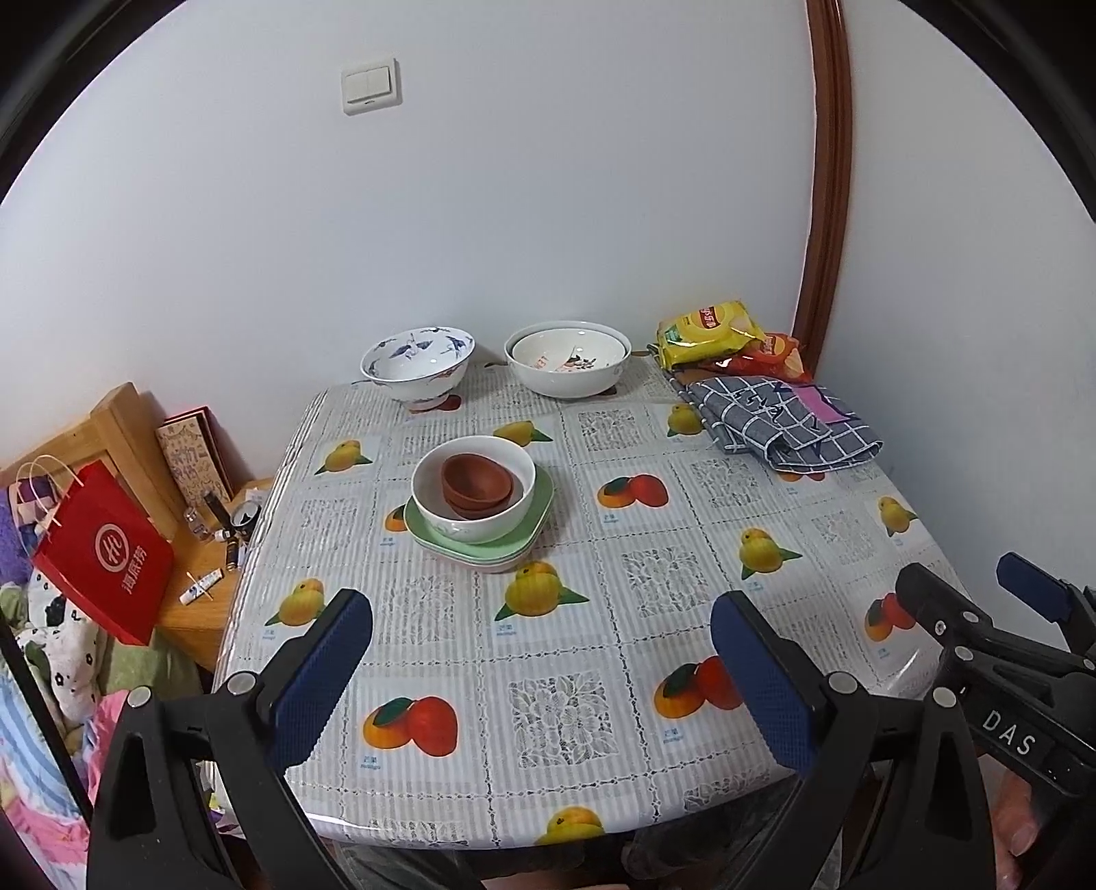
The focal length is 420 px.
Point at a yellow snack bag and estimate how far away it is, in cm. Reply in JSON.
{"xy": [713, 332], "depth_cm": 62.4}
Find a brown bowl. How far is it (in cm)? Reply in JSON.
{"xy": [477, 483], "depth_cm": 43.2}
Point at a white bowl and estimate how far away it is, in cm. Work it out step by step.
Position in the image: (504, 452)
Edge pixels: (412, 489), (533, 489)
Size in the image = 533 − 412 = 121 px
True size ≈ 12.0 cm
Depth = focal length × true size / size in the image = 420 × 12.0 / 121 = 41.7 cm
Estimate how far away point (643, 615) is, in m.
0.36
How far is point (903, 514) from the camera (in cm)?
42.3
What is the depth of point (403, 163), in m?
0.49
